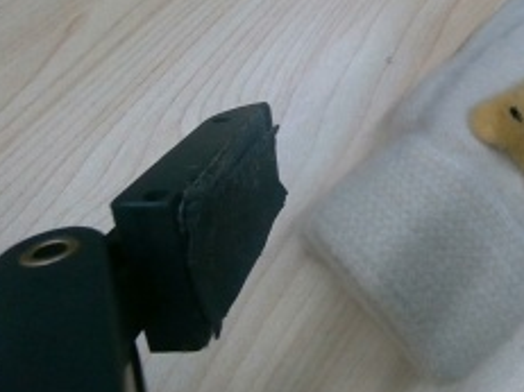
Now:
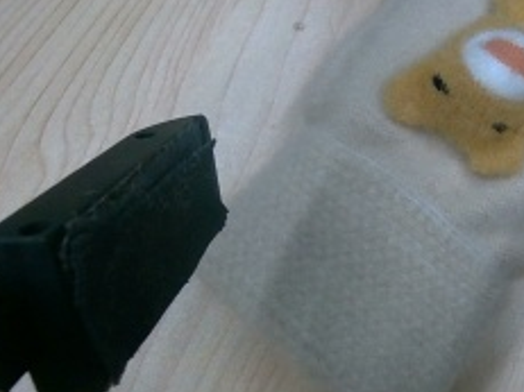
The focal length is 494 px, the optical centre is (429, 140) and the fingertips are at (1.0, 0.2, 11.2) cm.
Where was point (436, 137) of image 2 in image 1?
[505, 154]
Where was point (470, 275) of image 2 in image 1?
out of view
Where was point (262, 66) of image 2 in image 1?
[358, 87]
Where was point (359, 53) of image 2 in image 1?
[450, 84]
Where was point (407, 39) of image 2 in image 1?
[488, 79]
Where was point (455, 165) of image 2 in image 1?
[518, 177]
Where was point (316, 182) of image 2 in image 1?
[415, 174]
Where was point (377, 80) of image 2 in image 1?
[465, 105]
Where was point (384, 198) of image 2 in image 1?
[466, 192]
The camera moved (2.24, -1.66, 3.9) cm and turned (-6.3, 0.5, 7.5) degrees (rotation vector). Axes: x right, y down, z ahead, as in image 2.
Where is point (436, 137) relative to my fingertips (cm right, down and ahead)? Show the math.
Match in image 1: (505, 154)
Lens distortion: small
With the camera's turn undone = (505, 154) rotated by (6.3, -0.5, -7.5) degrees = (499, 90)
Shift in x = 499 - 436 = 63 px
Pixels from centre = 499 - 429 = 70 px
Depth = (focal length * move right - pixels from centre * move ahead) / shift = (494 * 2.24 - 70 * 3.9) / 63 = (1106.56 - 273) / 63 = 833.56 / 63 = 13.2 cm
Right of the camera = (x - centre x) * depth / focal length = (436 - 429) * 13.2 / 494 = 0.2 cm
Down from the camera = (y - centre y) * depth / focal length = (137 - 140) * 13.2 / 494 = -0.1 cm
Offset = (right, down, depth) - fingertips = (0.2, -0.1, 13.2) - (1.0, 0.2, 11.2) = (-0.8, -0.3, 2.0) cm
Is that point where the fingertips would close? no
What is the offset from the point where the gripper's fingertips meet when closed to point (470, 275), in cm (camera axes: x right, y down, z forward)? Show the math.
Match in image 1: out of view, so can't triangulate
Estimated depth ~ 12.4 cm
Right of the camera = (x - centre x) * depth / focal length = (470 - 429) * 12.4 / 494 = 1.0 cm
Down from the camera = (y - centre y) * depth / focal length = (275 - 140) * 12.4 / 494 = 3.4 cm
Offset = (right, down, depth) - fingertips = (1.0, 3.4, 12.4) - (1.0, 0.2, 11.2) = (0.0, 3.2, 1.2) cm
Is that point where the fingertips would close? no
